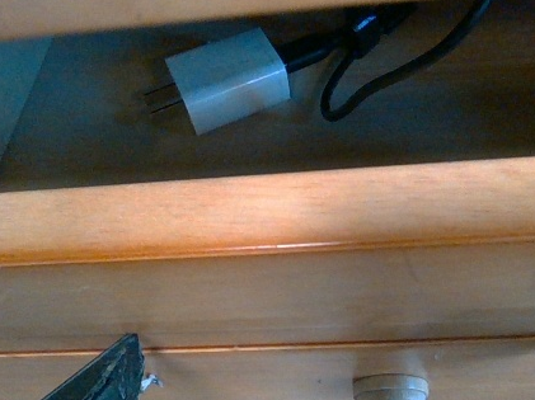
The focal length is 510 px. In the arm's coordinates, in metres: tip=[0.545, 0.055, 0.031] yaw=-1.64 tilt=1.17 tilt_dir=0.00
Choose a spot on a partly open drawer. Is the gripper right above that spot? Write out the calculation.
Partly open drawer: at (297, 240)
Where the gripper would land: (337, 345)
Offset right in the picture ≈ -0.003 m
Offset up in the picture ≈ -0.001 m
Picture right, in the arm's axes = (cos(yaw), sin(yaw)) = (cos(-1.64), sin(-1.64)) = (-0.069, -0.998)
Picture up, in the arm's axes = (-sin(yaw), cos(yaw)) = (0.998, -0.069)
Move = offset right × picture right + offset up × picture up = -0.003 × (-0.069, -0.998) + (-0.001) × (0.998, -0.069) = (-0.001, 0.003) m
Target = tip + move = (0.545, 0.055) + (-0.001, 0.003) = (0.544, 0.058) m
Length of the move = √((-0.001)² + 0.003²) = 0.003 m
Lined up (within 0.02 m)? 0.003 < 0.02, so yes
